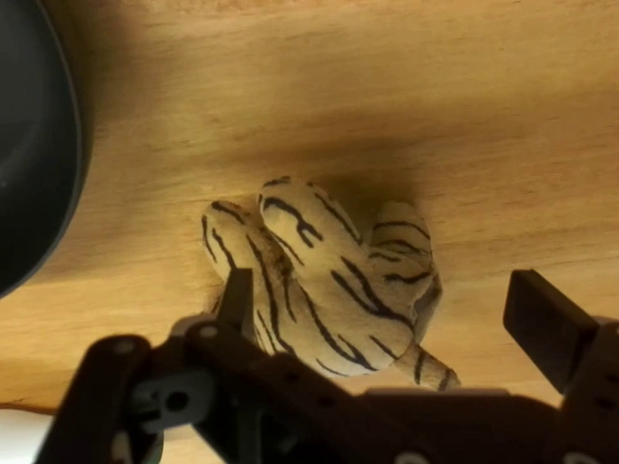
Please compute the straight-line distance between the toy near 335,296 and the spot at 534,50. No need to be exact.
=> 143 mm
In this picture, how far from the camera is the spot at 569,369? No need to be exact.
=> 131 mm
